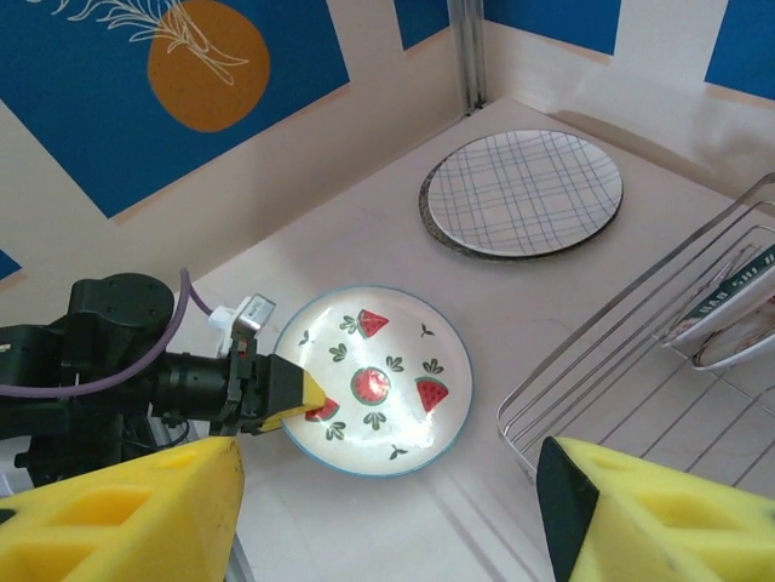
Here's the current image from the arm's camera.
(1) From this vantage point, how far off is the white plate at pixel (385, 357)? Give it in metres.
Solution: 0.506
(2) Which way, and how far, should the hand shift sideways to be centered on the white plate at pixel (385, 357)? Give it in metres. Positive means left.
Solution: 0.004
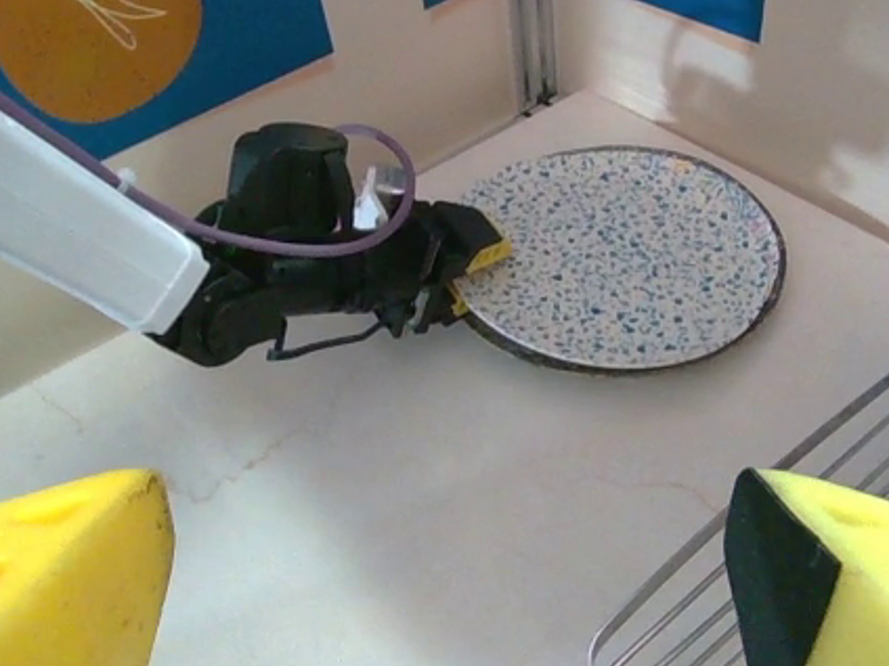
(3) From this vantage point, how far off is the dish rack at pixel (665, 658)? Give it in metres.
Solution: 0.446
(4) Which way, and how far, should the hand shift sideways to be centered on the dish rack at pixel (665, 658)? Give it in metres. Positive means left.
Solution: -0.119
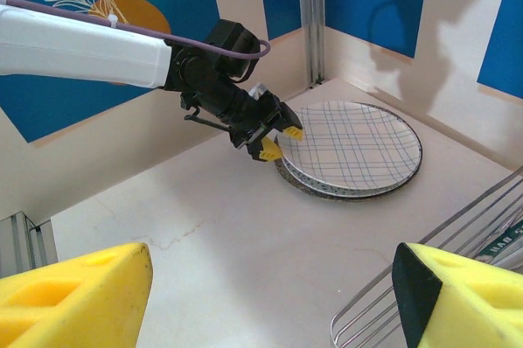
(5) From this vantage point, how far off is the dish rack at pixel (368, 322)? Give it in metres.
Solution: 0.425
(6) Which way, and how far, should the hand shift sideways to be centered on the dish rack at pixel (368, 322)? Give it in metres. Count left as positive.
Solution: -0.121
